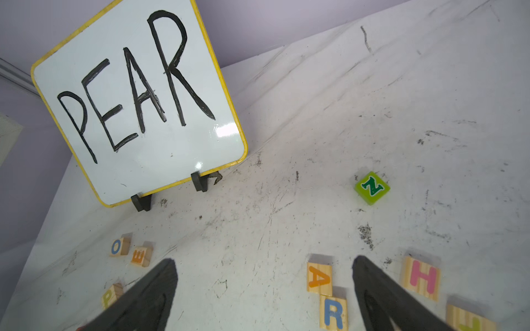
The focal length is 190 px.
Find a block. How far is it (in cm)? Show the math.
Location: (318, 279)
Opposite edges: (307, 279), (332, 279)
Apparent size = 332 - 307 = 25 px
Physical size ≈ 2.9 cm
Distance = focal length * physical size / apparent size = 190 * 2.9 / 25 = 22.0 cm
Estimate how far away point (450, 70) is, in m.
0.277
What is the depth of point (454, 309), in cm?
17.9
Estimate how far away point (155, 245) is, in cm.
34.2
